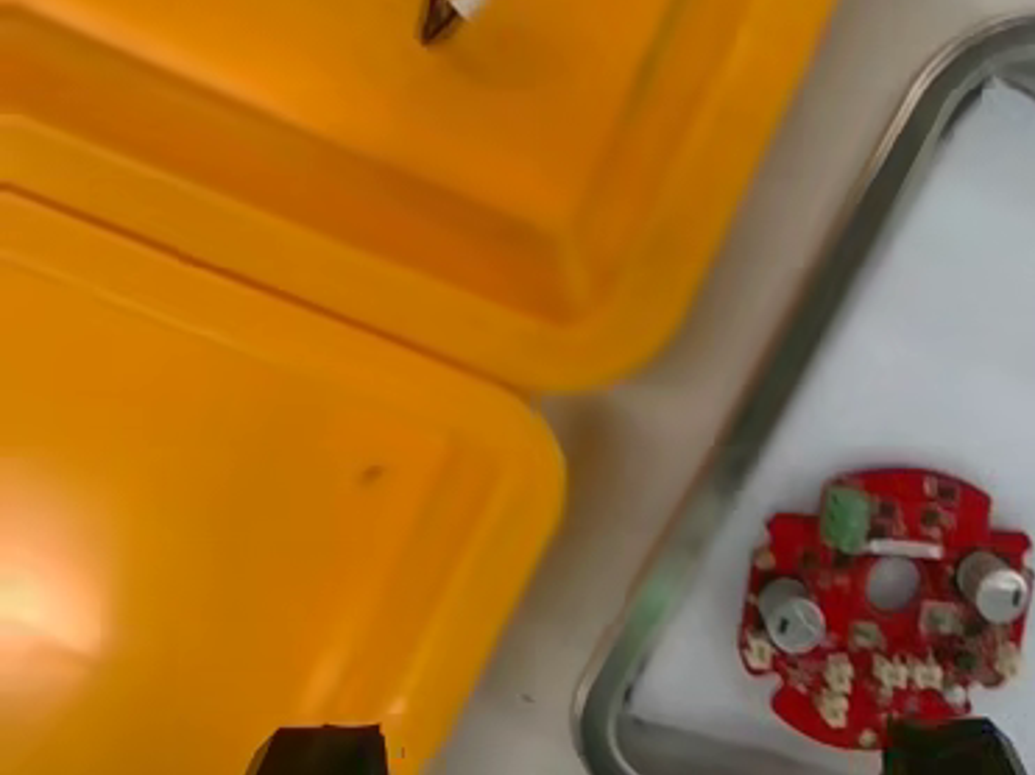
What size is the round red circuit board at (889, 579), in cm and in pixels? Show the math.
True span ≈ 9.1 cm
Edge pixels: (864, 755), (905, 470)
Span in pixels = √((905 − 864)² + (755 − 470)²) = 288 px
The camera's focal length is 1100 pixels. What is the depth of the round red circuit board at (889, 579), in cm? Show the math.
Depth = focal length × true span / span in pixels = 1100 × 9.1 / 288 = 34.8 cm
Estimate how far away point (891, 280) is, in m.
0.32
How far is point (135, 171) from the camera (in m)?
0.22
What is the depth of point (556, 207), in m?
0.30
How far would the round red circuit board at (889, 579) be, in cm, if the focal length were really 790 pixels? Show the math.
Depth = focal length × true span / span in pixels = 790 × 9.1 / 288 = 25.0 cm
